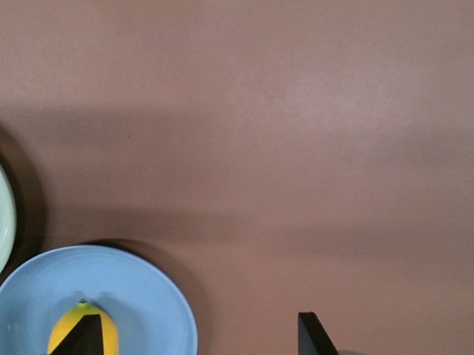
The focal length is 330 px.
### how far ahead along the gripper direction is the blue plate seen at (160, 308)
The blue plate seen at (160, 308) is 15.9 cm ahead.

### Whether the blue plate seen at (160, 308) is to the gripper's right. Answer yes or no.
No

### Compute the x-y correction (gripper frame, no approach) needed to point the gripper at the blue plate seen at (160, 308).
To line the gripper up with the blue plate seen at (160, 308) in its own frame, it should move 5.0 cm to the left and 7.0 cm down.

